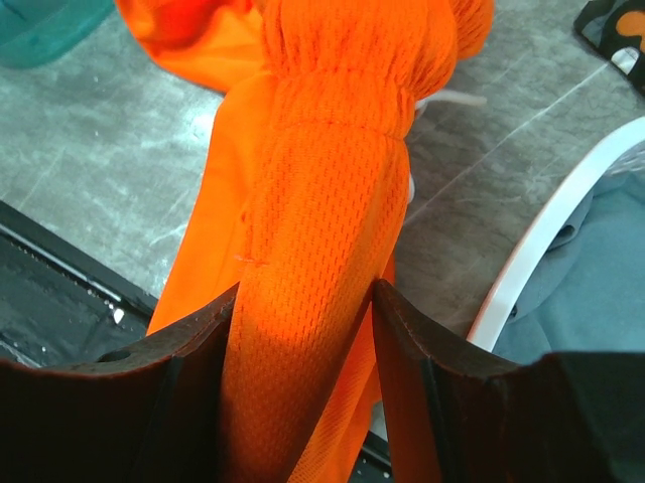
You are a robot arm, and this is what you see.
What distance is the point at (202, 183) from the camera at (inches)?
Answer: I'd say 10.7 inches.
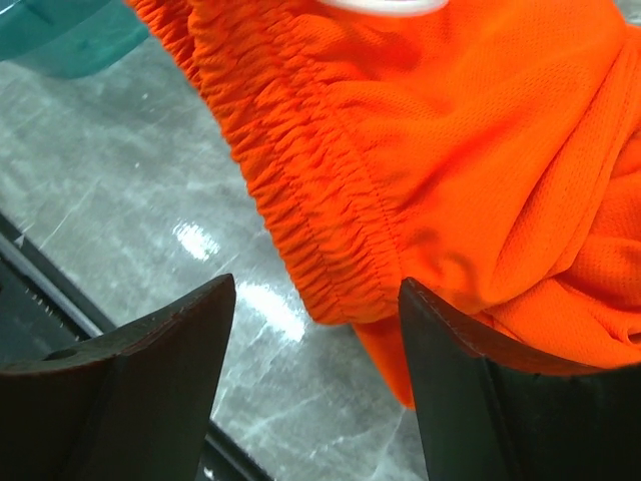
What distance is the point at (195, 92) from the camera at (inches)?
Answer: I'd say 9.4 inches.
